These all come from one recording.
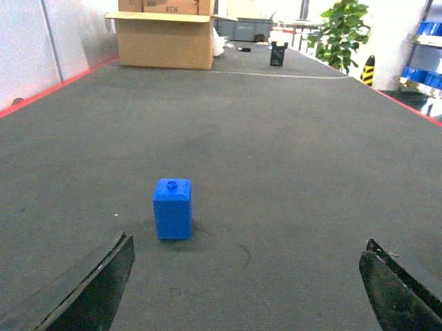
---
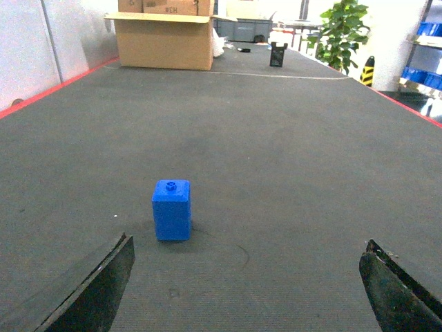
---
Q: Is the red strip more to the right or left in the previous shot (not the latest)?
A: Left.
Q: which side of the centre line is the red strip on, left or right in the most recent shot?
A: Left.
